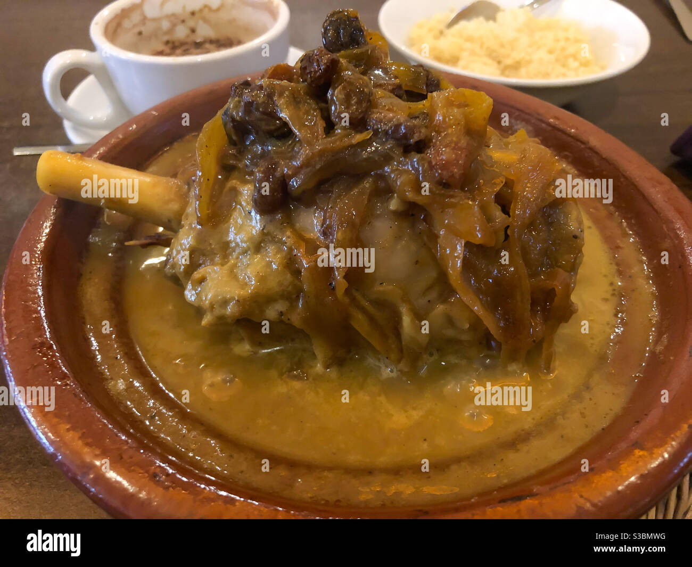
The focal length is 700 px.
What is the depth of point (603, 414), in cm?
22.7
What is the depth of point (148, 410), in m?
0.23
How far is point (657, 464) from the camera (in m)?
0.20
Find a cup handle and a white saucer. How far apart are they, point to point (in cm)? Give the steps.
Cup handle: at (103, 80), depth ≈ 35.6 cm
White saucer: at (99, 101), depth ≈ 38.9 cm
Gap across the image ≈ 1.3 cm
Depth gap = 38.9 - 35.6 = 3.3 cm
Distance = √(gap across the image² + depth gap²) = √(1.3² + 3.3²) = 3.5 cm
